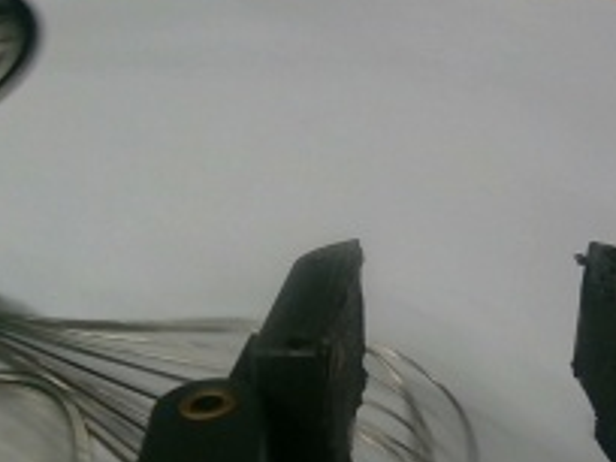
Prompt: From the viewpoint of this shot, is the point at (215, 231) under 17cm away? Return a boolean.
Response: false

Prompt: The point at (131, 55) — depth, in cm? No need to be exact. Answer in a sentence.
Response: The point at (131, 55) has a depth from the camera of 34cm.

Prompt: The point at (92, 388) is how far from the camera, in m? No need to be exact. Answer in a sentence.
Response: The camera is separated from the point at (92, 388) by 0.23m.

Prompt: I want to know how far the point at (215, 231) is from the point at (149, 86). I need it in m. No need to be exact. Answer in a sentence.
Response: Measured point to point, the point at (215, 231) and the point at (149, 86) are 0.10m apart.

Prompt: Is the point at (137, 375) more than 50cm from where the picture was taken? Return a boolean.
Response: false

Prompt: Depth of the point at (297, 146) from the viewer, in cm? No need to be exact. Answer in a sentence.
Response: Along the camera's viewing axis, the point at (297, 146) is 29cm out.

